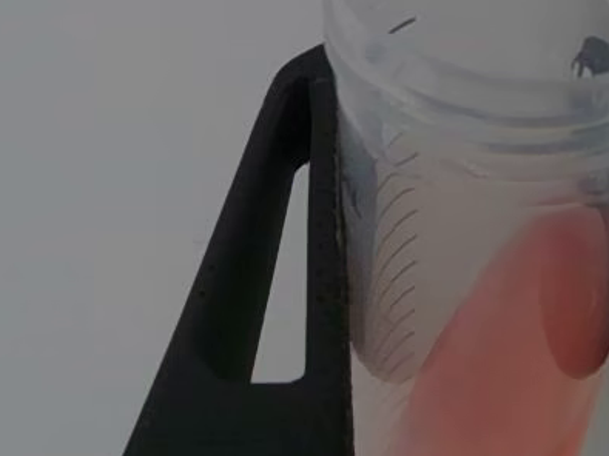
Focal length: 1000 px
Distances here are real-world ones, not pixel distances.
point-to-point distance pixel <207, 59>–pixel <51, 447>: 14 cm
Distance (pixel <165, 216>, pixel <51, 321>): 5 cm
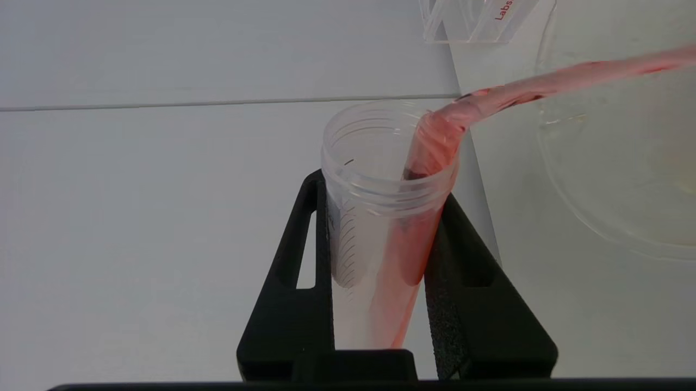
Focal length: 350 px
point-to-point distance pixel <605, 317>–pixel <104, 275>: 42 cm
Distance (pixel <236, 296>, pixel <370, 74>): 28 cm
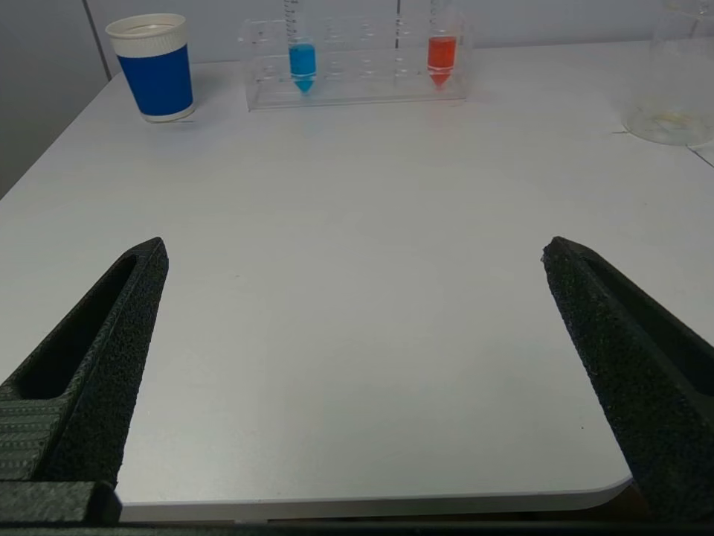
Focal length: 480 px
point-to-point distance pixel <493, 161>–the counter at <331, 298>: 22 cm
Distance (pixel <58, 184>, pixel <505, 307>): 39 cm
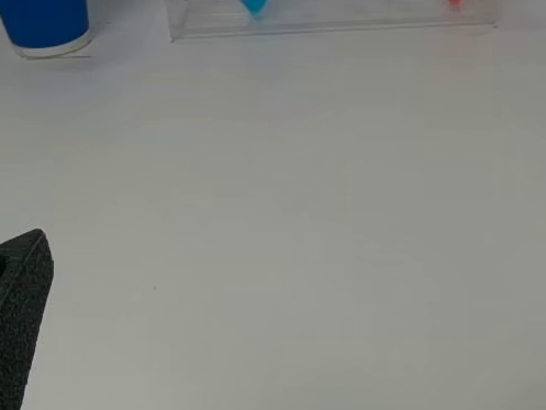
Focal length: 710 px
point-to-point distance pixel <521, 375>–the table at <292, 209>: 14 cm
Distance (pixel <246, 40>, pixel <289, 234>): 24 cm
